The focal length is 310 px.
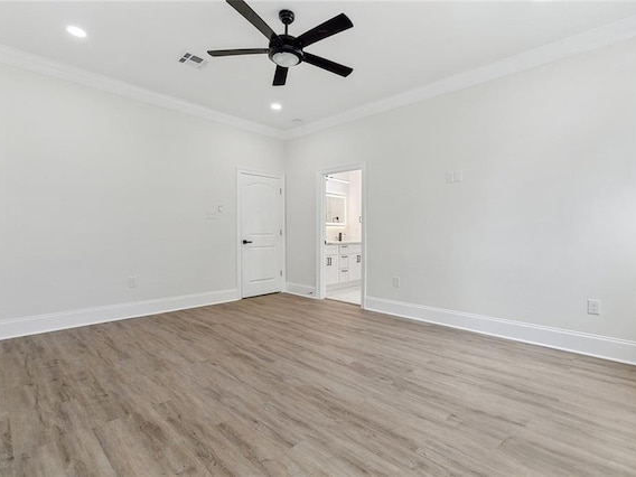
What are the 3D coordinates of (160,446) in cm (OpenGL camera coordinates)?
(-83, -110, -170)

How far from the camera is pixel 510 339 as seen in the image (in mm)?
3246

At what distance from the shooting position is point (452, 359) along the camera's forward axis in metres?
2.76

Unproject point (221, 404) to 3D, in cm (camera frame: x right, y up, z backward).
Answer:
(-64, -110, -211)

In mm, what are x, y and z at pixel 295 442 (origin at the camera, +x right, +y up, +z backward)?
(-122, -1110, -1714)

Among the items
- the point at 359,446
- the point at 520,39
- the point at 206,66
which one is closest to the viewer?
the point at 359,446

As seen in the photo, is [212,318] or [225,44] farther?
[212,318]

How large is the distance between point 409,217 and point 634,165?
2.16 m

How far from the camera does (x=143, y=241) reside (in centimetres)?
425

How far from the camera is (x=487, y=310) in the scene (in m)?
3.44

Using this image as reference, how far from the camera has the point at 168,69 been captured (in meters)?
3.61

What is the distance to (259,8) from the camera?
2537 mm

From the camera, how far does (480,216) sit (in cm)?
349

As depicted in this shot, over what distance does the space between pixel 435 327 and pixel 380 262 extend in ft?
3.75

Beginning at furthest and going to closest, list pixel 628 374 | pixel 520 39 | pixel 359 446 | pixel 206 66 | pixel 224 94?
1. pixel 224 94
2. pixel 206 66
3. pixel 520 39
4. pixel 628 374
5. pixel 359 446

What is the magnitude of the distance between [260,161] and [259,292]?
2278 mm

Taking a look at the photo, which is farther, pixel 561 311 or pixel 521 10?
pixel 561 311

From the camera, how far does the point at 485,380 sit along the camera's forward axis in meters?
2.39

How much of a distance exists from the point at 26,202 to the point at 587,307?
573 centimetres

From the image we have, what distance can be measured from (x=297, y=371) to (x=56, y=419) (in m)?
1.55

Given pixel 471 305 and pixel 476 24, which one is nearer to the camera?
pixel 476 24

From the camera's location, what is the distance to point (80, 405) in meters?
2.12

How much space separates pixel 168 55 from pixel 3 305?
10.1 ft
